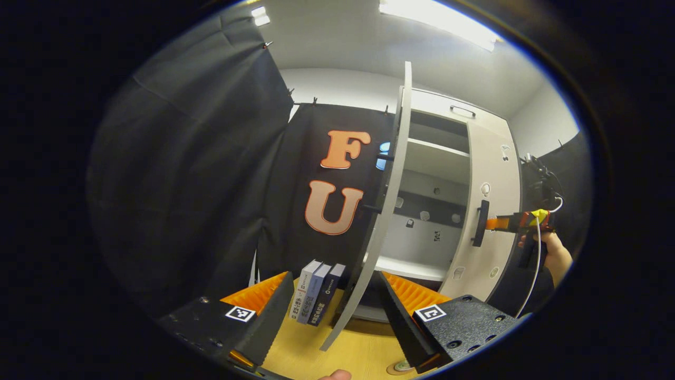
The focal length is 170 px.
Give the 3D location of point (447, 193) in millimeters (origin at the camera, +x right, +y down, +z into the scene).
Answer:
(505, 9, 647)

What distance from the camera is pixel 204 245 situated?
19.35 inches

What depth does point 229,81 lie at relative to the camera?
0.405m

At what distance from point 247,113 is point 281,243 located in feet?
2.668

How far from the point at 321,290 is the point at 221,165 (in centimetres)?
62.7

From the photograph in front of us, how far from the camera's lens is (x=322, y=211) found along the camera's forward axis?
36.85 inches

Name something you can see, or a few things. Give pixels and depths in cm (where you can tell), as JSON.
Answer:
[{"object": "cabinet", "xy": [432, 174], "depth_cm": 67.8}, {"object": "wooden tabletop", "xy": [348, 353]}]

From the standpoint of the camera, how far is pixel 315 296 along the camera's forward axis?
43.0 cm

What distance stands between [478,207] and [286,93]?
1.192 meters

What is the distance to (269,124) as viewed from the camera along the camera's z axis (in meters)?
0.802

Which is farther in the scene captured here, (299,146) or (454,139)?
(299,146)

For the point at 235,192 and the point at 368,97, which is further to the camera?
the point at 368,97

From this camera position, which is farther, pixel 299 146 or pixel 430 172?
pixel 299 146

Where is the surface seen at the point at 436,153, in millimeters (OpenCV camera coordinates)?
(352, -152, 500)

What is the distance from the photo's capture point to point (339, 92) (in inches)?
46.67

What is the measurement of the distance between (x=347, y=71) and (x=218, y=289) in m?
2.121

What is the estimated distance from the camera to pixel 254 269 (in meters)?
0.807

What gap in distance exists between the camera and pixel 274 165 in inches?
36.78
